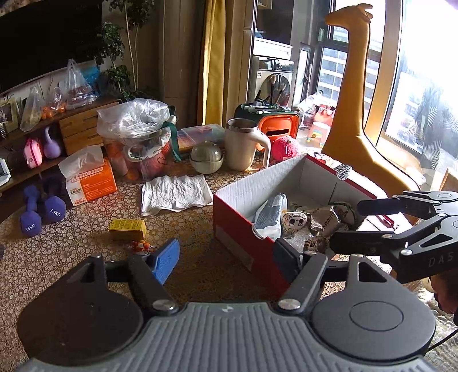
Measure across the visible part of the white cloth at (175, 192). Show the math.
Physical span ≈ 17.0 cm
Opposite edges: (142, 198), (209, 187)
Apparent span = √((209 - 142)² + (198 - 187)²) = 68 px
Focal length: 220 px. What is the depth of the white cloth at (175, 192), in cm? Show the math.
Depth = focal length · physical span / apparent span = 220 · 17.0 / 68 = 55.0 cm
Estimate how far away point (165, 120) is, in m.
0.53
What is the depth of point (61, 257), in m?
0.33
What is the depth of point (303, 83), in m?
2.49
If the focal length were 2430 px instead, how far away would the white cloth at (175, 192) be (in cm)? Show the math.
Depth = focal length · physical span / apparent span = 2430 · 17.0 / 68 = 607.5 cm
